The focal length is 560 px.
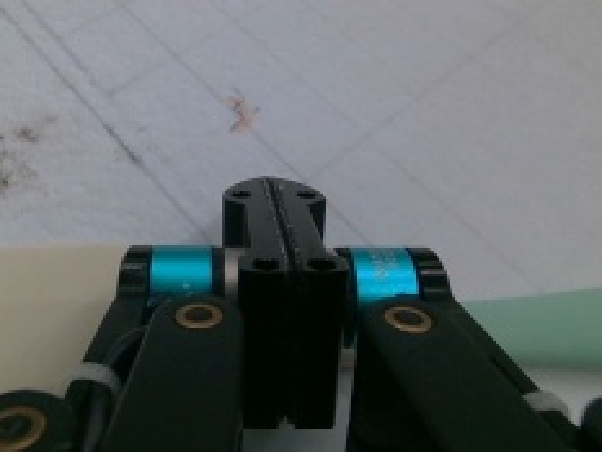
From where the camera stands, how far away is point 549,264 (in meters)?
0.12

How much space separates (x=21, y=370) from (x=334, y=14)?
11.5 centimetres

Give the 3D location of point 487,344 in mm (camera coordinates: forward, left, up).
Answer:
(75, -23, -15)

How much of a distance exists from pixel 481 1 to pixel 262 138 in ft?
0.26

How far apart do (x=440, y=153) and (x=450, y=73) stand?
0.084 feet

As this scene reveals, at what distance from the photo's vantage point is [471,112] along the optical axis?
0.14 m

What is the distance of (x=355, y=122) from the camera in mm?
134

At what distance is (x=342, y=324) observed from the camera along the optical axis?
79 millimetres

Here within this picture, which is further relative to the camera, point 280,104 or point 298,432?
point 280,104

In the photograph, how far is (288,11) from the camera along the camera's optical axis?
0.15 m

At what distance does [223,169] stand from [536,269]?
68mm

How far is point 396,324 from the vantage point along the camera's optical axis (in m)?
0.07

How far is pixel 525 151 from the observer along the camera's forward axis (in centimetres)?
13.7

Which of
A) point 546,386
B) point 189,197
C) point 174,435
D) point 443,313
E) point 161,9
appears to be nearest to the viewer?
point 174,435

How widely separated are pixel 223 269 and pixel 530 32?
118 millimetres

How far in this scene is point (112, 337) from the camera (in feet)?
0.24

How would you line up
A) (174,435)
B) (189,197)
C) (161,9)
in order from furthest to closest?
(161,9) > (189,197) > (174,435)

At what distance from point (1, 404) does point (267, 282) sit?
1.42 inches

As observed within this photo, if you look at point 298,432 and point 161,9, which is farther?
point 161,9

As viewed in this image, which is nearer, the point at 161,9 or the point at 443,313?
the point at 443,313

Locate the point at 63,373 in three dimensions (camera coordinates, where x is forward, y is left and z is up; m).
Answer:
(0.090, 0.040, -0.025)

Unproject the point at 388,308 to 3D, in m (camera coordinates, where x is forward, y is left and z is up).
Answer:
(0.075, -0.011, -0.011)

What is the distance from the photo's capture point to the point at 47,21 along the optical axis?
0.14m
